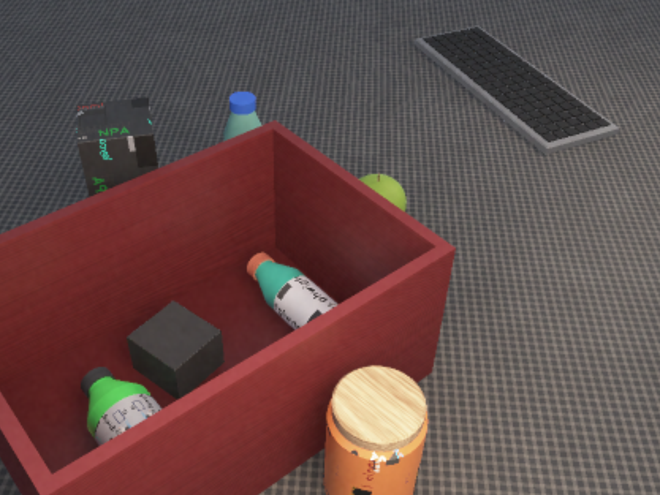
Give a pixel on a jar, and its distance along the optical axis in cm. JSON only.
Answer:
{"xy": [374, 445], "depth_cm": 57.1}

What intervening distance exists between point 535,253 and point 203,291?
1.302 ft

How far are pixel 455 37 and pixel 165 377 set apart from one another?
0.844 meters

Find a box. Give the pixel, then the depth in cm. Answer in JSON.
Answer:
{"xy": [176, 350], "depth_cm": 71.8}

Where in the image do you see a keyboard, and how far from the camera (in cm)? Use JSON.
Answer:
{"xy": [516, 90], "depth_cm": 117.2}

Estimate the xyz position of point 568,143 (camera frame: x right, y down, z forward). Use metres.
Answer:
(0.337, -0.147, 1.075)

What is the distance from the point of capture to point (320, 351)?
60.4 centimetres

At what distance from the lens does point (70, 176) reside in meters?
1.001

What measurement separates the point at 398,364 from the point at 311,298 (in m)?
0.119

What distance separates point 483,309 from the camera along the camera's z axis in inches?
33.23

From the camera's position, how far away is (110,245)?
28.78 inches

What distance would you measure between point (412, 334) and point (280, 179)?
238mm

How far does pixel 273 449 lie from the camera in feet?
2.099

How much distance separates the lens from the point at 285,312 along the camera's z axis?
78.4 cm

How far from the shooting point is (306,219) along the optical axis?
819mm

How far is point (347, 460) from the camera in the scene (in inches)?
23.34

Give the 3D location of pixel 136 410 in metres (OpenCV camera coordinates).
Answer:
(-0.167, 0.141, 0.652)
